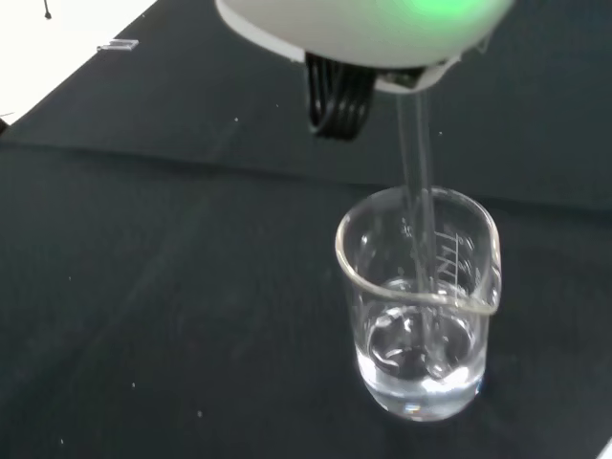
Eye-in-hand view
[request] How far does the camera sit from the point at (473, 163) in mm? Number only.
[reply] 425
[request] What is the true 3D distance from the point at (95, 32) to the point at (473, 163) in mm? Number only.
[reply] 2425
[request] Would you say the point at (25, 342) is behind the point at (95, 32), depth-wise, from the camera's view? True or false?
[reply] False.
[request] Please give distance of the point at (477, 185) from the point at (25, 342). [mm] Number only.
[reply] 312
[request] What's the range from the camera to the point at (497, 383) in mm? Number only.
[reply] 299
